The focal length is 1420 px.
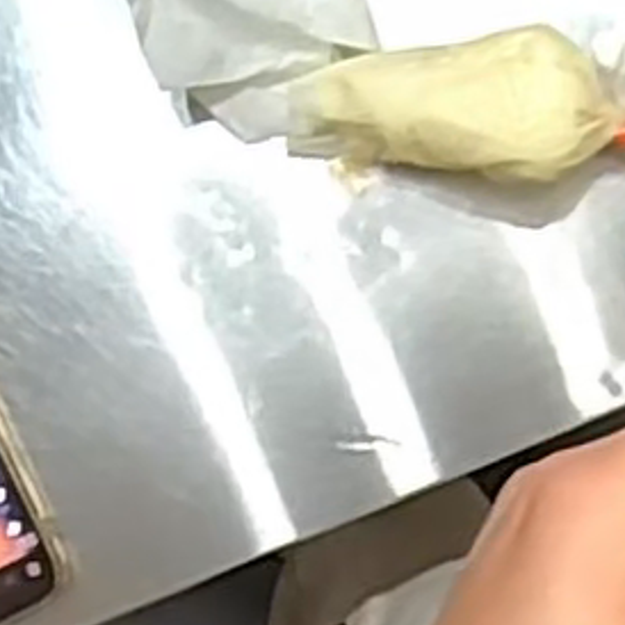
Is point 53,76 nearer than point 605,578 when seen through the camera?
No

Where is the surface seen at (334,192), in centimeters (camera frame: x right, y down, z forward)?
(0.7, -4.1, 48.2)

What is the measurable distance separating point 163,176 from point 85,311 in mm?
54

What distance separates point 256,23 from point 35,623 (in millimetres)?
217

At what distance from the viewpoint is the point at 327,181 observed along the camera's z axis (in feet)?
1.586

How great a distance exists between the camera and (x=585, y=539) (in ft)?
0.727

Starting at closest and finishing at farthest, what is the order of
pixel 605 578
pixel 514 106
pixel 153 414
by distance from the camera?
pixel 605 578 → pixel 514 106 → pixel 153 414

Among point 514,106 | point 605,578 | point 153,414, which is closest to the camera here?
point 605,578

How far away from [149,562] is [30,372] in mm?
77

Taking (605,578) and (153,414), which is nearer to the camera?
(605,578)

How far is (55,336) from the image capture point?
49.6cm

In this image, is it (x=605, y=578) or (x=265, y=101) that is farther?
(x=265, y=101)

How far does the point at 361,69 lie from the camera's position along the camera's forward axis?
471mm

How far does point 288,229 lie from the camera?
0.462 meters

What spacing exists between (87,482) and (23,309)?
2.53 inches

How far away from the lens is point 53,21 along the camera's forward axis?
1.636 ft

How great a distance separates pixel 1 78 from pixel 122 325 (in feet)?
0.323

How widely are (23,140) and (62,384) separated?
0.287ft

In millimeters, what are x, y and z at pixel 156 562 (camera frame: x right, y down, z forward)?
(-54, 85, 490)

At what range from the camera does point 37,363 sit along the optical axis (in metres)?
0.496

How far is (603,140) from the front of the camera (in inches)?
18.20

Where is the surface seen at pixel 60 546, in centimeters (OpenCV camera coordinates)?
(-8.7, 8.0, 49.2)

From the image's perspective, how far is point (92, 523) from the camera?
493 mm
